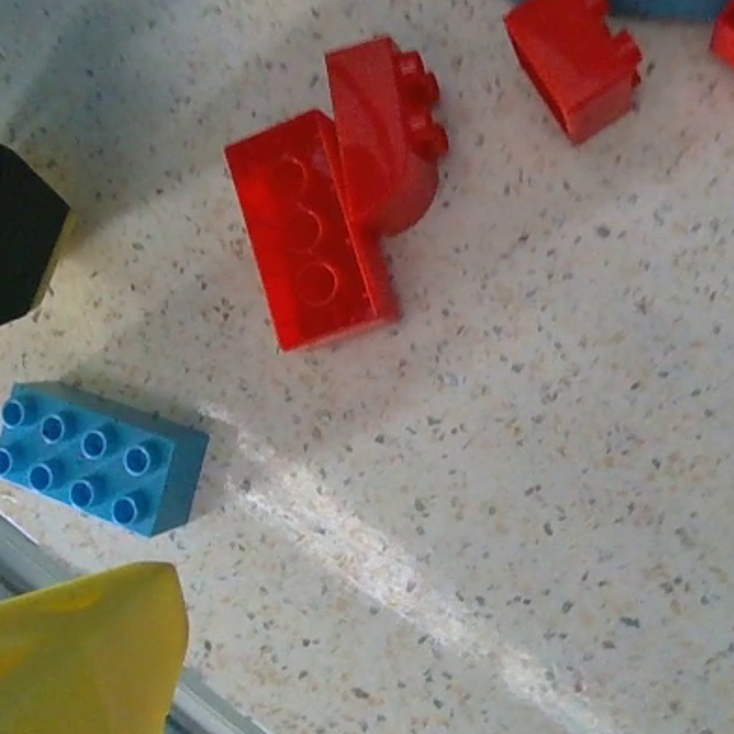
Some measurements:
The distance from the camera to the blue brick at (101, 458) comes out to 0.22 m.
To grasp the blue brick at (101, 458), the jaws have to slide left.
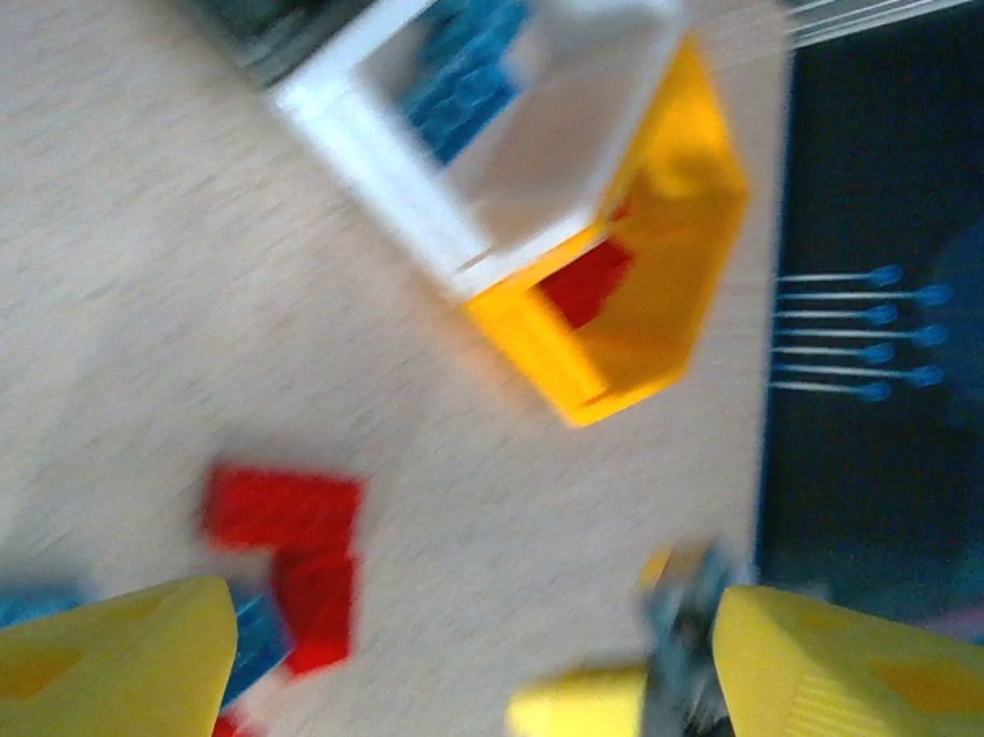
The distance from the camera to the blue lego at (466, 88) comes out to 0.27 m.
